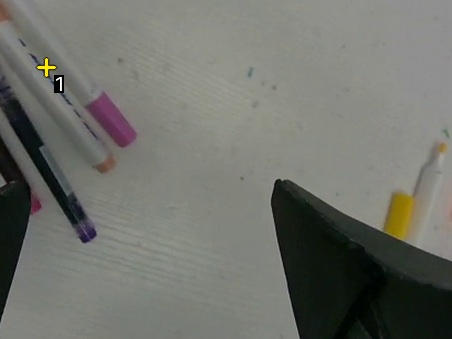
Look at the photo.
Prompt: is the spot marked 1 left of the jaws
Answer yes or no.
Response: Yes

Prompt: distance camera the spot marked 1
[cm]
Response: About 22.2 centimeters

